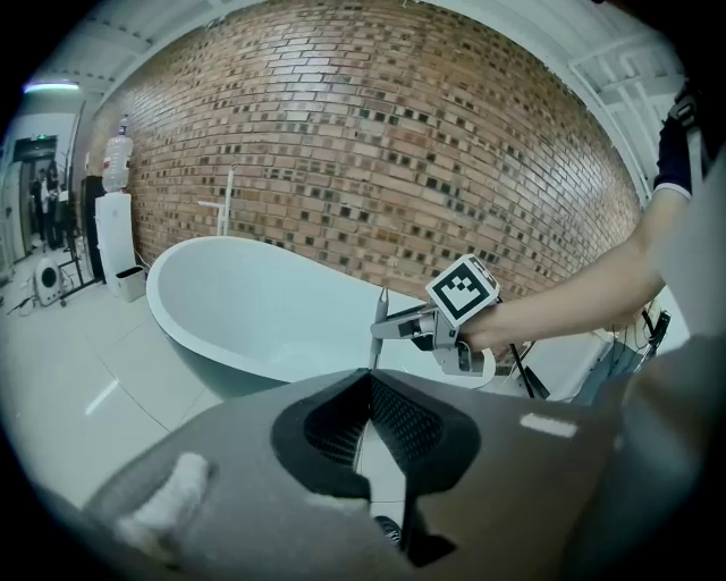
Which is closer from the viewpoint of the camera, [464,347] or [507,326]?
[507,326]

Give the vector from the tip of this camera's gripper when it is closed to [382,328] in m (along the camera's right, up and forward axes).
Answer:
(0.021, -0.014, 0.163)

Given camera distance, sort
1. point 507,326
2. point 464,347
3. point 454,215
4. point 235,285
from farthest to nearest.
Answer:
point 454,215, point 235,285, point 464,347, point 507,326

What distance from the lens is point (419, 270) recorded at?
0.86 meters

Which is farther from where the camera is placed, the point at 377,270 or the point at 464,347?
the point at 377,270

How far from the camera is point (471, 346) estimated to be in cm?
21.1

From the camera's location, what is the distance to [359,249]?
2.735 ft

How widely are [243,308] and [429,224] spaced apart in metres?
0.93

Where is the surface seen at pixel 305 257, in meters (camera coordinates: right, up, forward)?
(-0.308, 0.156, 0.857)

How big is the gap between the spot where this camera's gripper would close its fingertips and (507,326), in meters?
0.19

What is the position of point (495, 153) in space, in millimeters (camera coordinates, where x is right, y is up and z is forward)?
(656, 672, 602)

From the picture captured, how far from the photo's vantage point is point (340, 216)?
2.534ft

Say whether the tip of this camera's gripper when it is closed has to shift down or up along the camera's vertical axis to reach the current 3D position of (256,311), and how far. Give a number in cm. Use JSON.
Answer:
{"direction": "down", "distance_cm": 5.7}

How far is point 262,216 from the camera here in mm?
774

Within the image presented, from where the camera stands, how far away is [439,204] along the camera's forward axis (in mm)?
732

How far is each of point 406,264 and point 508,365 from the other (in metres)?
1.35

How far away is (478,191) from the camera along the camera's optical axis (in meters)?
0.69

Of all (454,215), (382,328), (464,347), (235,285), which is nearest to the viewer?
(464,347)

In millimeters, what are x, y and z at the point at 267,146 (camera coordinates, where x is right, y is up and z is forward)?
(-481, 691, 633)

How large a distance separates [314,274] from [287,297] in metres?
0.18

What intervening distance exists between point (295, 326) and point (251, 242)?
0.46 metres

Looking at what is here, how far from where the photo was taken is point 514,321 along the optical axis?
0.572 feet

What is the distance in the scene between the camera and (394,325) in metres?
0.26

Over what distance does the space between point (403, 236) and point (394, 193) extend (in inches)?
8.18

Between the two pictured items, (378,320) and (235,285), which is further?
(235,285)

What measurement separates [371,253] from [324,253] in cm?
23.6

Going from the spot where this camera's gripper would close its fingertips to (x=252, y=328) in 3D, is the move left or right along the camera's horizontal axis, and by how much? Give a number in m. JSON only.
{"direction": "left", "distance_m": 0.505}
